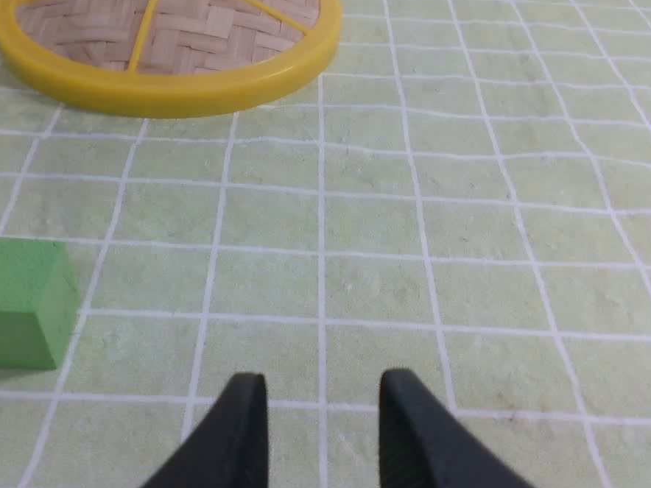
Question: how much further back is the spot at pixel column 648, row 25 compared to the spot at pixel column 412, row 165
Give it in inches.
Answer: 5.8

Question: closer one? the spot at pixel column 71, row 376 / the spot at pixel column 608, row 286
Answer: spot at pixel column 71, row 376

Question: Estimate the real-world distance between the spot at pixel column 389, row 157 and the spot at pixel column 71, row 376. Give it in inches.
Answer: 7.8

